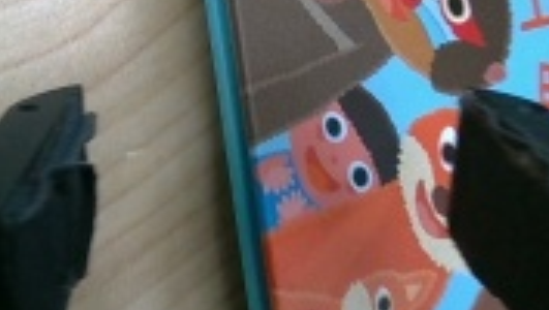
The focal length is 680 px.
Input: Tell me the distance between the camera and the point at (262, 85).
(1) 113 millimetres (2) 296 millimetres (3) 183 millimetres
Output: 1
Input: depth from camera for the point at (401, 302)
(1) 51 millimetres (2) 78 millimetres (3) 33 millimetres (4) 119 millimetres
Output: 4
Input: Give me the range from the camera to the point at (196, 252).
(1) 122 millimetres (2) 78 millimetres
Output: 1
Input: How far does the point at (314, 159) lie from the point of view of this shot?
(1) 27 millimetres (2) 112 millimetres (3) 54 millimetres
Output: 2
Input: What's the depth to the point at (138, 75)?
(1) 67 millimetres (2) 119 millimetres
Output: 2
Input: I'd like to know the distance between the point at (342, 66) and the point at (262, 85).
Output: 15 millimetres
